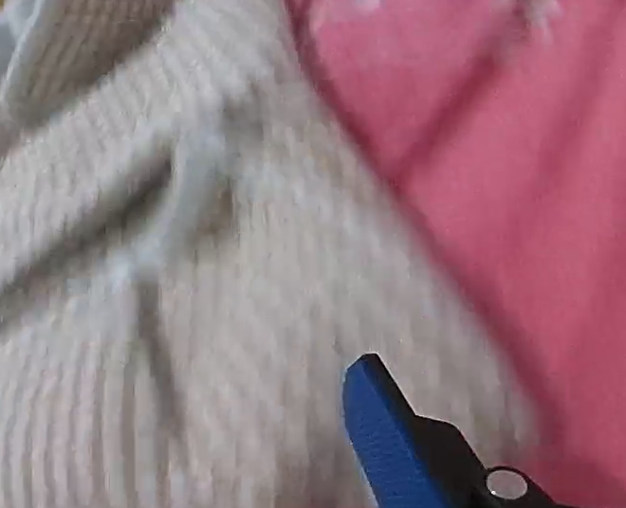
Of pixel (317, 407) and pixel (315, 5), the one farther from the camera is pixel (315, 5).
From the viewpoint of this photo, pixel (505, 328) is 184 mm away.
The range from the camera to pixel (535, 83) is 226 mm.
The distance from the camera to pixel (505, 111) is 228 mm.
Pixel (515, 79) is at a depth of 233 mm.
